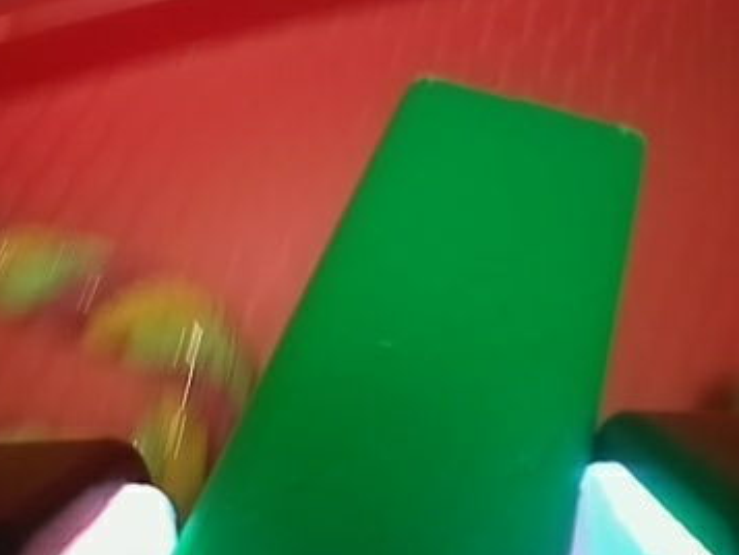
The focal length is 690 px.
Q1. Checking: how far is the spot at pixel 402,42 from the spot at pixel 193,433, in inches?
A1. 4.2

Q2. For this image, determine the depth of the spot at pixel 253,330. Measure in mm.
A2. 153

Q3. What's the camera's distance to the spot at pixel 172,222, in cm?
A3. 15.8

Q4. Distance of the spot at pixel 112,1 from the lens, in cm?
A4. 15.7

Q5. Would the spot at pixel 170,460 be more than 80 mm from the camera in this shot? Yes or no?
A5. yes

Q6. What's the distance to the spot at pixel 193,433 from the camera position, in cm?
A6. 14.7

